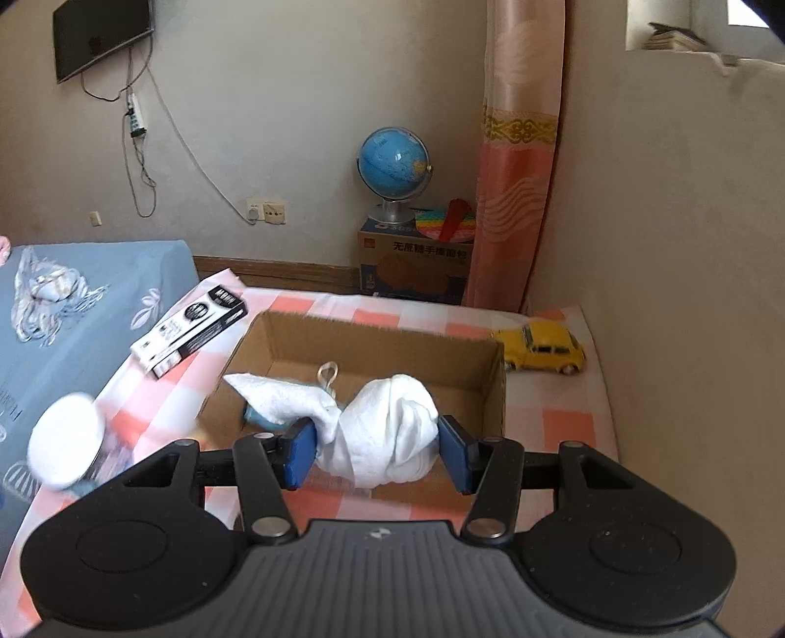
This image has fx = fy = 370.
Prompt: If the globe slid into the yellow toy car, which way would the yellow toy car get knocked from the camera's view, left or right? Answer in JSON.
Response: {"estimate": "right"}

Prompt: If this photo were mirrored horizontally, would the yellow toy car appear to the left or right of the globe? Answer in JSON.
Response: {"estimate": "left"}

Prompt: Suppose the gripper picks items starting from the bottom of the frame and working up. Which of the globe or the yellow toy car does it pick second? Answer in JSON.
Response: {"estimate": "the globe"}

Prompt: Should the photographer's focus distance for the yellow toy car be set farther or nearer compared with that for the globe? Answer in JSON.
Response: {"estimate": "nearer"}

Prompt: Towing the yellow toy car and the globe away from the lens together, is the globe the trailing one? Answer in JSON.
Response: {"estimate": "no"}

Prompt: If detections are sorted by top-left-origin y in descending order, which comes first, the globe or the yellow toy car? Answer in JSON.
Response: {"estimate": "the yellow toy car"}

